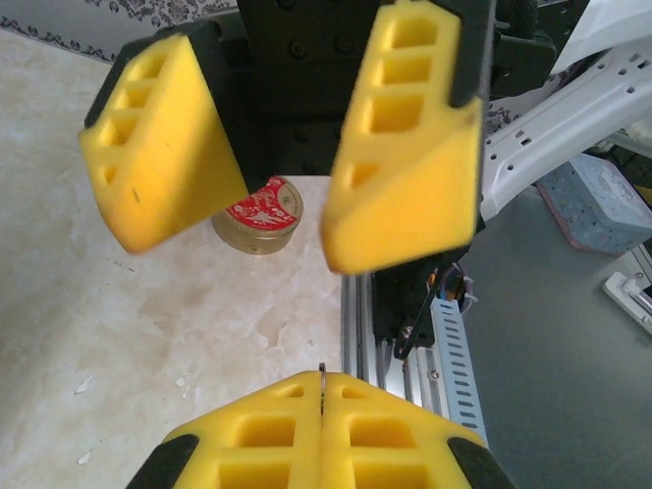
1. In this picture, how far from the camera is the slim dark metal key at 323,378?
8.8cm
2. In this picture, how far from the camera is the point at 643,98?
32.2cm
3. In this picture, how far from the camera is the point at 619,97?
32.9cm
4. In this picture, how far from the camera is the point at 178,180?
11.4cm
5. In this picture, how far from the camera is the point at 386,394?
8.0cm
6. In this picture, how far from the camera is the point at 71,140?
45.5cm
